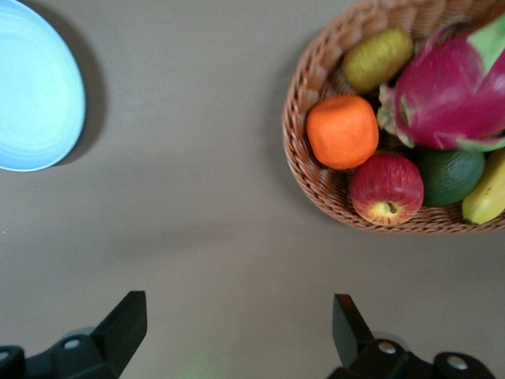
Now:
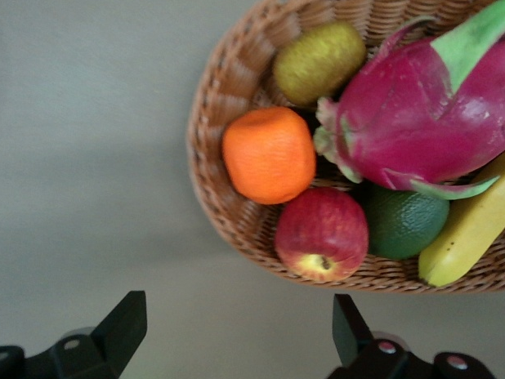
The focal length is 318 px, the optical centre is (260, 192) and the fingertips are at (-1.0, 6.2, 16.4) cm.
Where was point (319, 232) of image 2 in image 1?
[389, 183]
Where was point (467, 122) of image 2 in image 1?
[498, 92]
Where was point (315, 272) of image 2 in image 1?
[383, 217]
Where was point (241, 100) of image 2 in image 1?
[315, 92]
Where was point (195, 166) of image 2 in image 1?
[289, 143]
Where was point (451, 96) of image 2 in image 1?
[485, 75]
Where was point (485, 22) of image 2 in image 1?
out of view
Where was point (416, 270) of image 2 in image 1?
[460, 215]
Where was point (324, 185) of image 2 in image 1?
[383, 152]
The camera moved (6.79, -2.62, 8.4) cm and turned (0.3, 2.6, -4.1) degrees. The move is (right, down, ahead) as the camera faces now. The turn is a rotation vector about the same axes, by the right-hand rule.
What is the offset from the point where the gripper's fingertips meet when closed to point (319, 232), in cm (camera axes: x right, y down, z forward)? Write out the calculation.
Match in image 1: (389, 183)
Lens distortion: small
Without the rotation = (389, 183) rotated by (-0.3, -2.6, 4.1) degrees = (373, 193)
Disparity in x = 373 - 319 = 54 px
Pixels from centre = 373 - 260 = 113 px
Depth = (focal length · move right - pixels from centre · move ahead) / disparity = (318 · 6.79 - 113 · 8.4) / 54 = (2159.22 - 949.2) / 54 = 1210.02 / 54 = 22.4 cm
Right of the camera = (x - centre x) · depth / focal length = (319 - 260) · 22.4 / 318 = 4.2 cm
Down from the camera = (y - centre y) · depth / focal length = (232 - 192) · 22.4 / 318 = 2.8 cm
Offset = (right, down, depth) - fingertips = (4.2, 2.8, 22.4) - (-1.0, 6.2, 16.4) = (5.2, -3.4, 6.0) cm
Would the fingertips close on that exact spot? no
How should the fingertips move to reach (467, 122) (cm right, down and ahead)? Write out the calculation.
Match in image 1: (498, 92)
Lens distortion: small, but there's too little parallax to triangulate reliably
Estimated depth ≈ 18.0 cm
Right of the camera ≈ 11.9 cm
Down from the camera ≈ -4.0 cm
Offset = (right, down, depth) - fingertips = (11.9, -4.0, 18.0) - (-1.0, 6.2, 16.4) = (12.9, -10.2, 1.6) cm
Would the fingertips close on that exact spot? no
